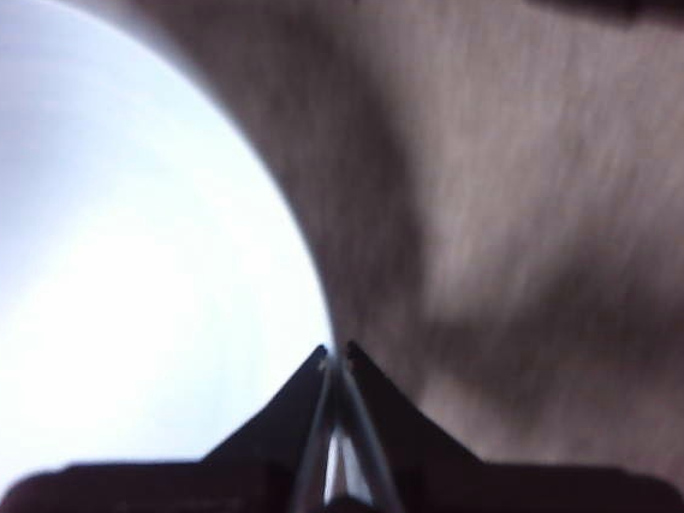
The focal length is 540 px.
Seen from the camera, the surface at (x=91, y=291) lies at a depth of 17.6cm.
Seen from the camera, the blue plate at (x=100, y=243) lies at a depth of 17.3cm.
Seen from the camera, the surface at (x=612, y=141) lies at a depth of 11.2cm.
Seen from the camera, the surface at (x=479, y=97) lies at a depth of 12.8cm.
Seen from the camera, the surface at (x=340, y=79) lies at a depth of 14.9cm.
